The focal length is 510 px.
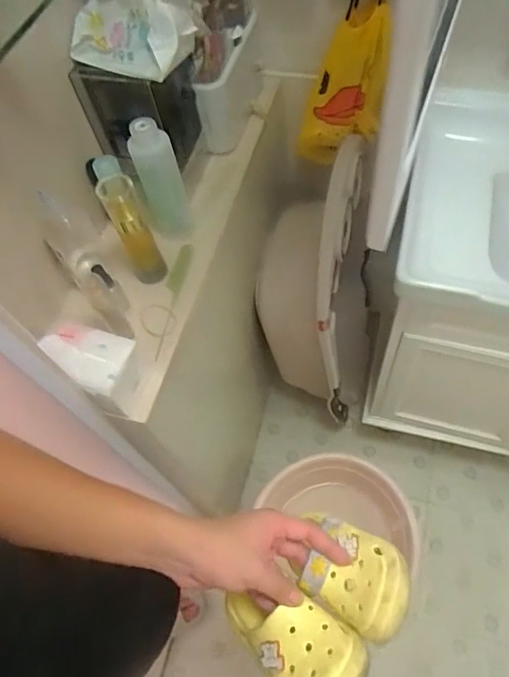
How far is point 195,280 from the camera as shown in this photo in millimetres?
835

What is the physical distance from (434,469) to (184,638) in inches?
31.03

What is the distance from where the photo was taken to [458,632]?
121.5 centimetres

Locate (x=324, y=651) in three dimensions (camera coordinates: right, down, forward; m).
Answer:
(0.064, 0.277, 0.456)

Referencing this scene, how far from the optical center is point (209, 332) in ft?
4.29

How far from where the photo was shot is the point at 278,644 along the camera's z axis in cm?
46.7

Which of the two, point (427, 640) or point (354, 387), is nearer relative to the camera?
point (427, 640)

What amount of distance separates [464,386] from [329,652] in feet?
2.45

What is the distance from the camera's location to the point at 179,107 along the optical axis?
0.84 meters

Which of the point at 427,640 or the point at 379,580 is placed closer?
the point at 379,580

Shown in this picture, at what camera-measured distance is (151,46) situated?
0.69 metres

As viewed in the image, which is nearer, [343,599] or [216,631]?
[343,599]

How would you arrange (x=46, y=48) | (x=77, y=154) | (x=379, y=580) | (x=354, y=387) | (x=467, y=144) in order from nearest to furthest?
(x=379, y=580), (x=46, y=48), (x=77, y=154), (x=467, y=144), (x=354, y=387)

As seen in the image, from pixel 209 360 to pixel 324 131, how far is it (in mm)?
611

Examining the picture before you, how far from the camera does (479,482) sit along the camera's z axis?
54.61 inches

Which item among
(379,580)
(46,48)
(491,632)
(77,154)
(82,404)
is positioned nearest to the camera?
(379,580)

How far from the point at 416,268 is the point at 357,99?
38.3 cm

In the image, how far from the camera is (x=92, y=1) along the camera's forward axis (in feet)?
2.33

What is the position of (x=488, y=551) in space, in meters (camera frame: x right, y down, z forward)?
(0.609, 0.551, 1.293)

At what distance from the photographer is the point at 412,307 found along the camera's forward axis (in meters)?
0.87

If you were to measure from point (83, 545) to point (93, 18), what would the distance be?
678 millimetres

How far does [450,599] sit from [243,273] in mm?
977

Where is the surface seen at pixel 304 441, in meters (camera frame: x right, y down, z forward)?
(0.154, 0.301, 1.506)
